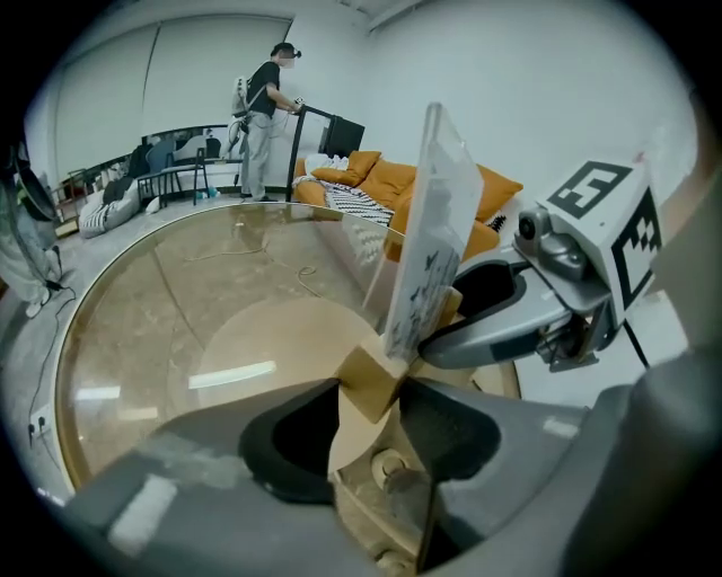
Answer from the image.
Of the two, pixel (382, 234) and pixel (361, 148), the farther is pixel (361, 148).
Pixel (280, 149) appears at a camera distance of 1645 millimetres.
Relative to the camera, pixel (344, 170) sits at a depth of 1339 millimetres.
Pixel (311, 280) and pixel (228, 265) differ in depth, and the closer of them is pixel (228, 265).
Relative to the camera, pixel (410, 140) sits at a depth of 1019 millimetres.
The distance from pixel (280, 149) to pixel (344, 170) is 1172 millimetres.
